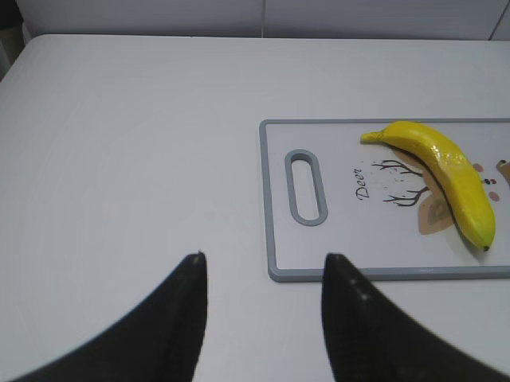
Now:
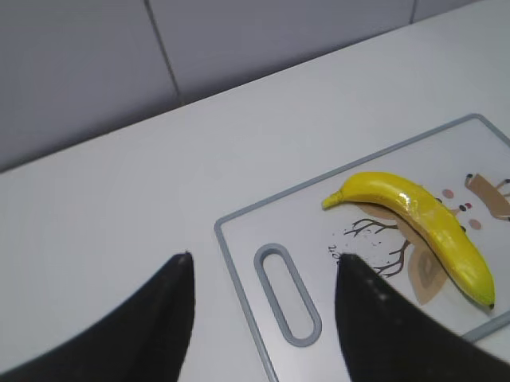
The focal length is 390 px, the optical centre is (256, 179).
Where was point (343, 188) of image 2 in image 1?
[385, 129]
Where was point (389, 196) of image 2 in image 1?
[424, 144]
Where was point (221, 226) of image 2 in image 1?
[267, 125]
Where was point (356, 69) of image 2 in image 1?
[430, 58]
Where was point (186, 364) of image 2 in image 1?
[198, 207]
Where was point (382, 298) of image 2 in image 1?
on the gripper
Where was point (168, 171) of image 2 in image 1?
[235, 75]
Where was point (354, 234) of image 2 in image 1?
[380, 167]
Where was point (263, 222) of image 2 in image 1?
[304, 135]
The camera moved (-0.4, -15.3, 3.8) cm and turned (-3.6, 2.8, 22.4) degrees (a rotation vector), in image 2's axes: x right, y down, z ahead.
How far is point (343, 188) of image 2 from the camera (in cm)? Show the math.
Match in image 1: (385, 129)
Lens distortion: small
Corrected for the turn = (385, 129) rotated by (3.6, -2.8, -22.4) degrees = (333, 63)
Disparity in y = 63 - 188 = -125 px
Pixels from centre = 63 - 179 = -116 px
Depth = (focal length × move down - pixels from centre × move ahead) / disparity = (390 × (-15.3) - (-116) × 3.8) / (-125) = (-5967 - (-440.8)) / (-125) = -5526.2 / (-125) = 44.2 cm
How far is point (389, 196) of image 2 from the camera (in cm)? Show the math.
Match in image 1: (424, 144)
Lens distortion: small
Corrected for the turn = (424, 144) rotated by (3.6, -2.8, -22.4) degrees = (374, 63)
Disparity in y = 63 - 196 = -133 px
Pixels from centre = 63 - 179 = -116 px
Depth = (focal length × move down - pixels from centre × move ahead) / disparity = (390 × (-15.3) - (-116) × 3.8) / (-133) = (-5967 - (-440.8)) / (-133) = -5526.2 / (-133) = 41.6 cm
